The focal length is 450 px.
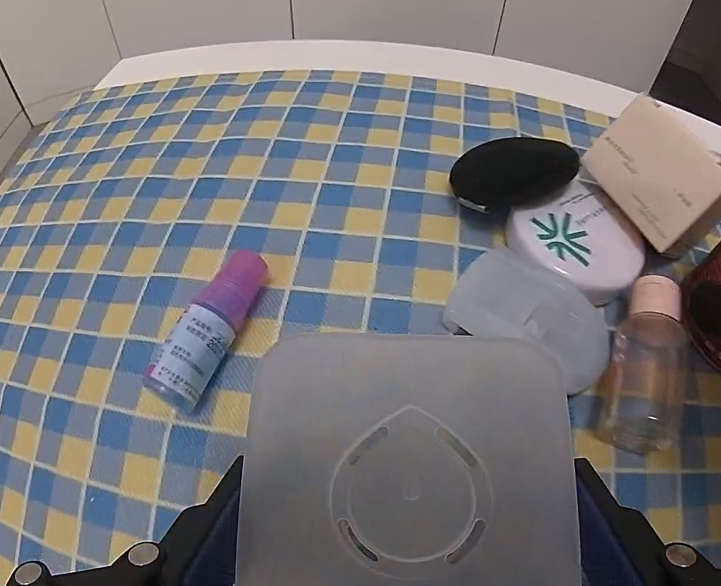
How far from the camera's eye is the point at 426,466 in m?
0.092

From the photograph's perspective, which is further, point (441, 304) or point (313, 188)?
point (313, 188)

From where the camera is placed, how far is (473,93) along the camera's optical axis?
0.225m

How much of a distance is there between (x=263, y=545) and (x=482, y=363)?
2.68 inches

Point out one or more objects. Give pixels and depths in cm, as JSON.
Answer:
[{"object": "beige box", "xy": [659, 170], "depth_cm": 13.2}, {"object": "black pouch", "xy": [513, 170], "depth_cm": 16.4}, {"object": "frosted lid", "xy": [528, 315], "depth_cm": 13.5}, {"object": "purple-capped dropper bottle", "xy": [211, 330], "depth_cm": 13.3}, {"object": "green logo", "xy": [572, 246], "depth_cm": 14.7}, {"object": "checked tablecloth", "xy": [124, 178], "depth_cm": 19.5}]

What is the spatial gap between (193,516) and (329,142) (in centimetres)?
16.8

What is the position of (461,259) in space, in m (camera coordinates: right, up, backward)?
(0.037, 0.013, -0.163)

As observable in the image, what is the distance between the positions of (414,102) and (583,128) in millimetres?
94

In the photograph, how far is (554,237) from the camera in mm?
149

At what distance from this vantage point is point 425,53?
0.825 ft

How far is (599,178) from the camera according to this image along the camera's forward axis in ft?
0.501

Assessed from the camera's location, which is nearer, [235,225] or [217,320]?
[217,320]

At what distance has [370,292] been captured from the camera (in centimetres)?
15.6

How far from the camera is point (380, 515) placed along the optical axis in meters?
0.087

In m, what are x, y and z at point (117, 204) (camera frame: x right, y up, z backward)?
(-0.116, 0.044, -0.186)

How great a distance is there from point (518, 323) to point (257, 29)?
104.7cm

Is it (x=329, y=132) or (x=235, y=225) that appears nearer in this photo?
(x=235, y=225)

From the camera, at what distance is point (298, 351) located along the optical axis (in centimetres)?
11.0
